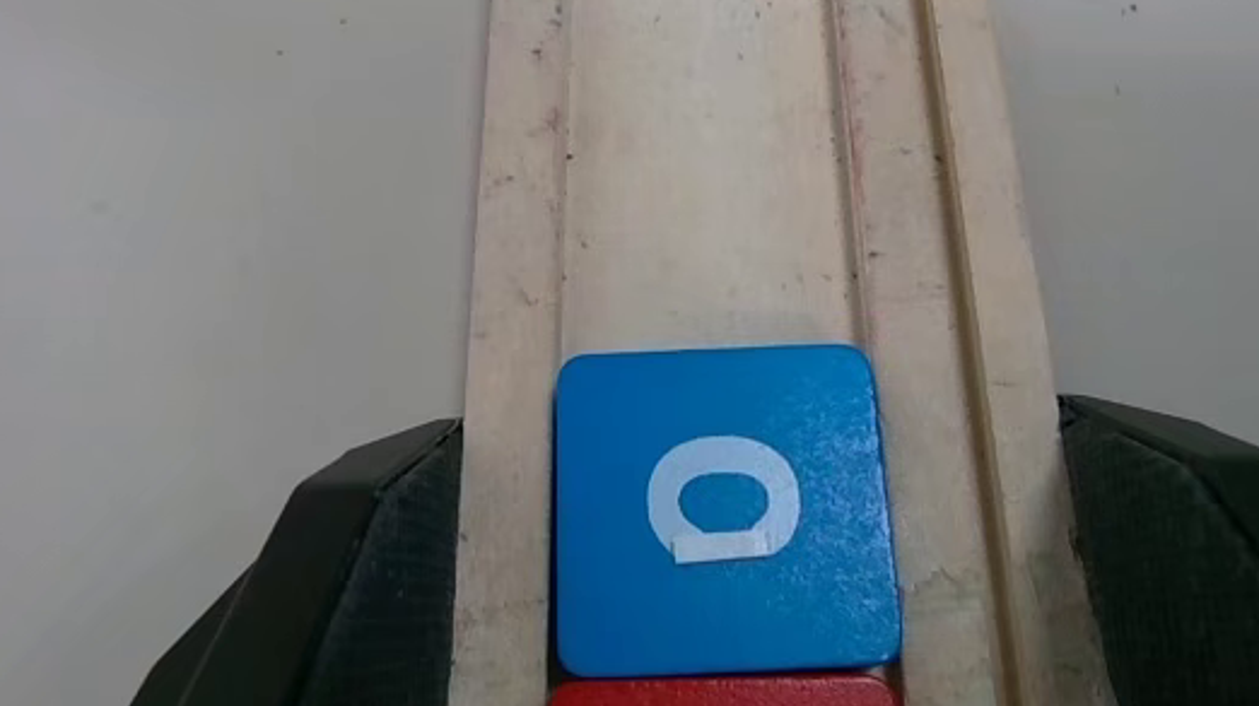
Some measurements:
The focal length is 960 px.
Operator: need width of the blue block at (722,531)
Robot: 3.1 cm
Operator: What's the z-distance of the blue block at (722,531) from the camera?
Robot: 8.7 cm
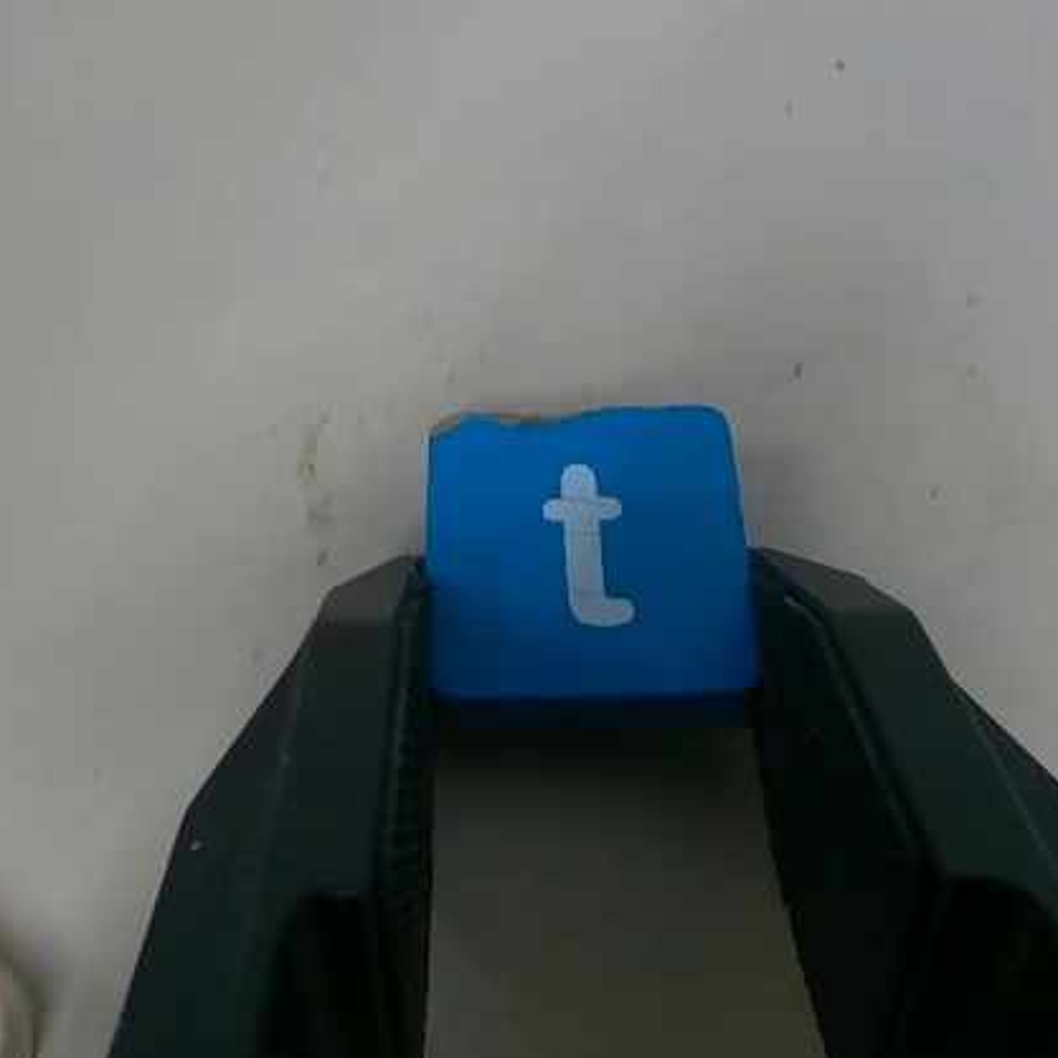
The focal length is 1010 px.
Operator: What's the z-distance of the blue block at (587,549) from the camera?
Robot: 9.2 cm
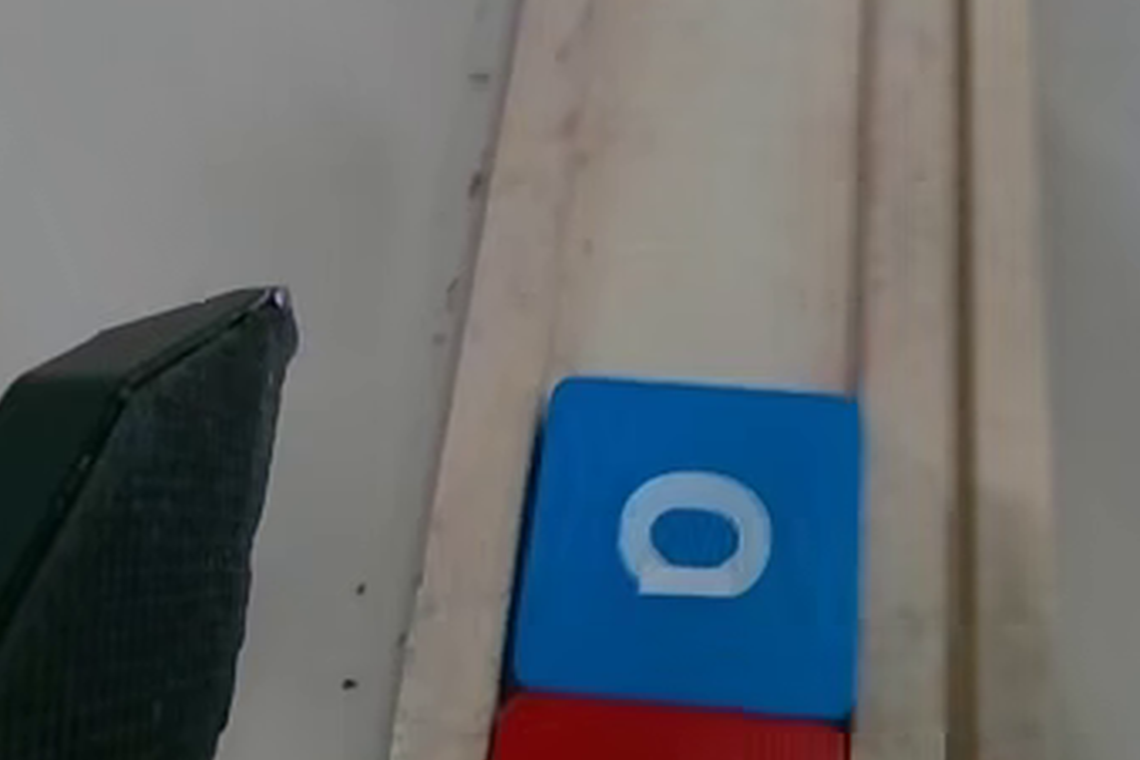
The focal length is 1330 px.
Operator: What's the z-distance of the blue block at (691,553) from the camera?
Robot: 12.0 cm
